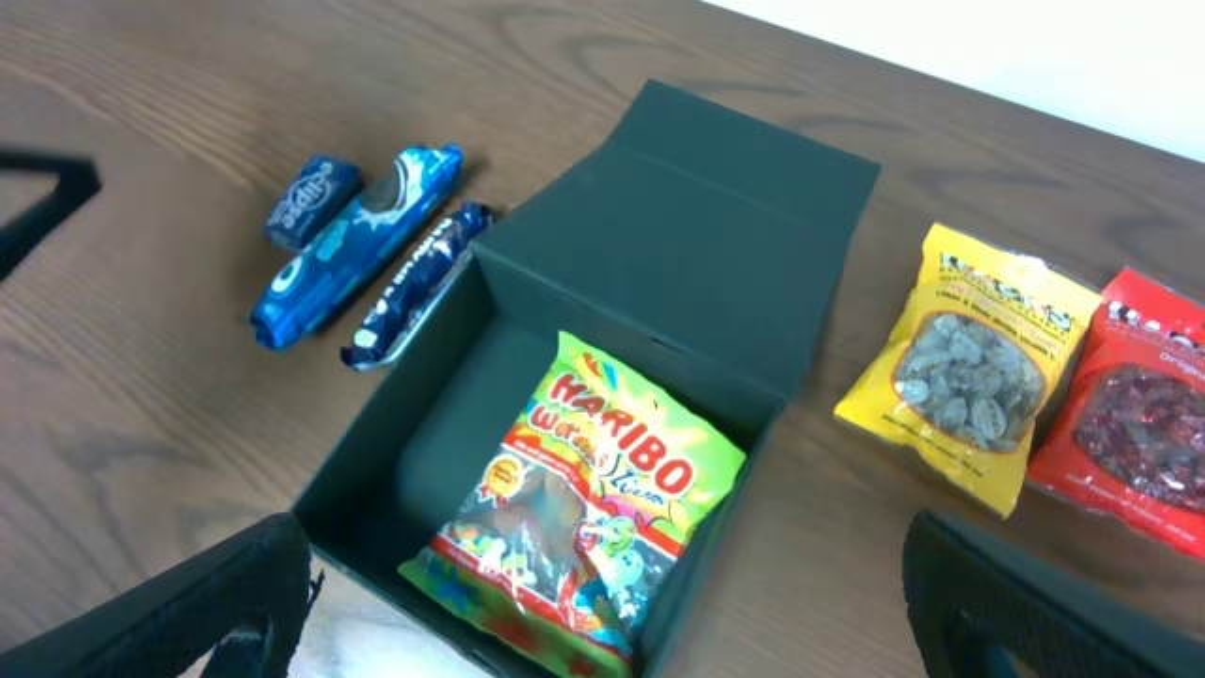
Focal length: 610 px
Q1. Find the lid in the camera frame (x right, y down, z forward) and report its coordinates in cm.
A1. (6.6, -7.6, 42.1)

